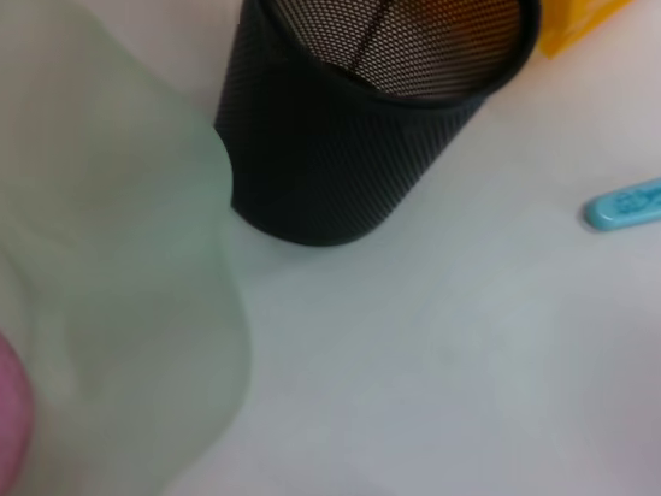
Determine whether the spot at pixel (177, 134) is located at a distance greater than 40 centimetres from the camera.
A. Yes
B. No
B. No
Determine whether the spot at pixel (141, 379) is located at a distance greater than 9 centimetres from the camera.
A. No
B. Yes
B. Yes
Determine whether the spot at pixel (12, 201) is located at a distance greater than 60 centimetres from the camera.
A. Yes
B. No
B. No
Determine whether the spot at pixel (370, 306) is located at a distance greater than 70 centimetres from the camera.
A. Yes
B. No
B. No
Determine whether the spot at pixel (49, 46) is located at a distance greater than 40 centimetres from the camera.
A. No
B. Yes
A. No
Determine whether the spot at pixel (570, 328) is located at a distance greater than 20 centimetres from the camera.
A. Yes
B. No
A. Yes
